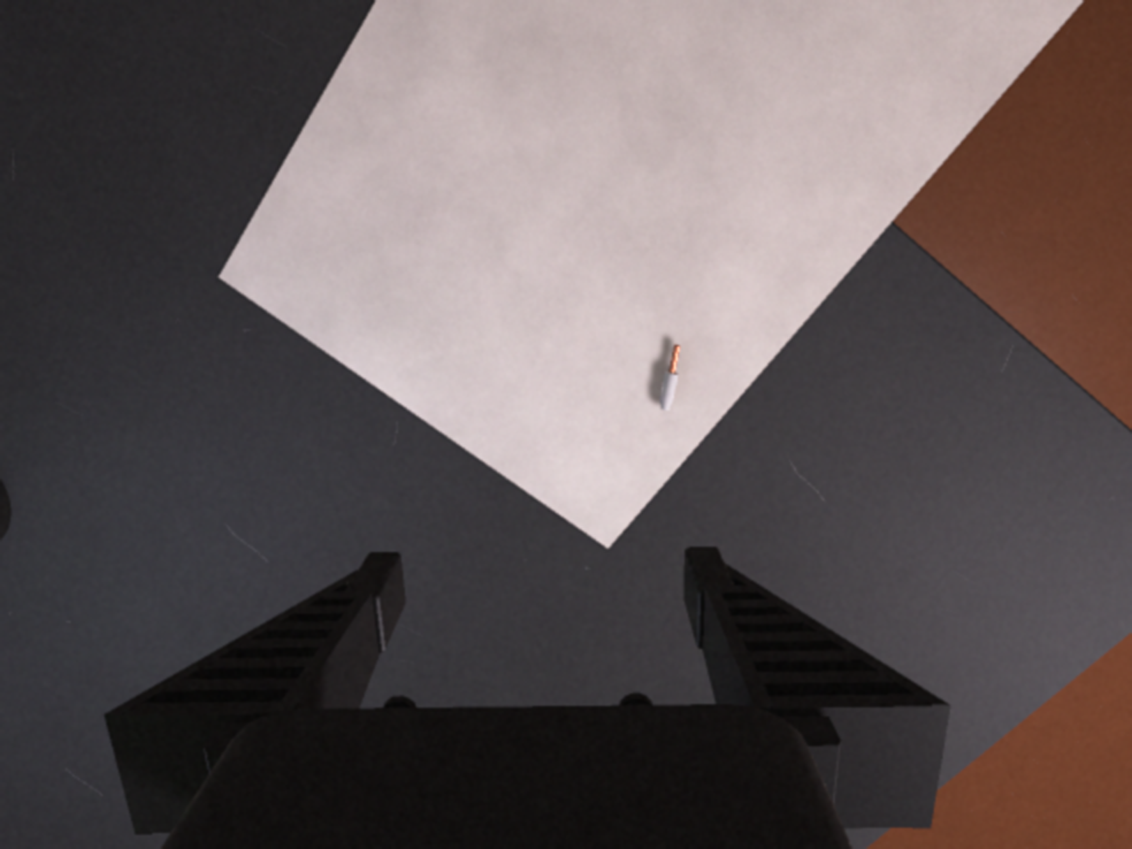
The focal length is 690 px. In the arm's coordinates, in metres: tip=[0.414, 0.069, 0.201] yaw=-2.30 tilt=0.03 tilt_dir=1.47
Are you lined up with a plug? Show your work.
Plug: at (669, 382)
Spot straight below the gripper: (574, 345)
Gap right in the picture ≈ 0.059 m
Gap up in the picture ≈ -0.024 m
Picture right, in the arm's axes = (cos(yaw), sin(yaw)) = (cos(-2.30), sin(-2.30)) = (-0.666, -0.746)
Picture up, in the arm's axes = (-sin(yaw), cos(yaw)) = (0.746, -0.666)
Move = gap right × picture right + gap up × picture up = 0.059 × (-0.666, -0.746) + (-0.024) × (0.746, -0.666) = (-0.057, -0.028) m
New position = tip + move = (0.414, 0.069) + (-0.057, -0.028) = (0.357, 0.041) m
Distance to move = √((-0.057)² + (-0.028)²) = 0.064 m
Lined up (within 0.02 m)? 0.064 ≥ 0.02, so no
